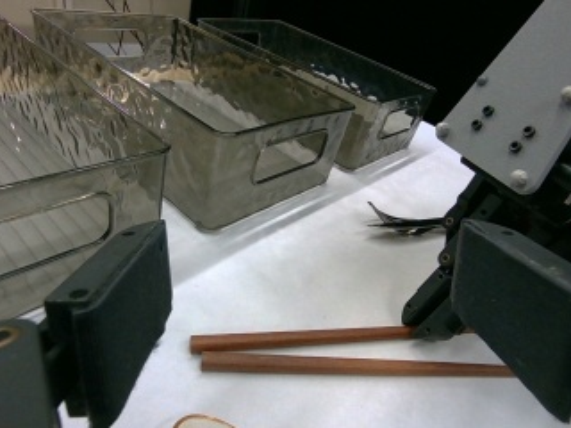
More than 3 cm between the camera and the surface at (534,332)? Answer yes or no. Yes.
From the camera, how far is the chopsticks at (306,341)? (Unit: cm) 20.9 cm.
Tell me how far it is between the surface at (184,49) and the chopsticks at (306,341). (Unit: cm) 37.8 cm.
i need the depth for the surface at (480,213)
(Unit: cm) 21.7 cm.
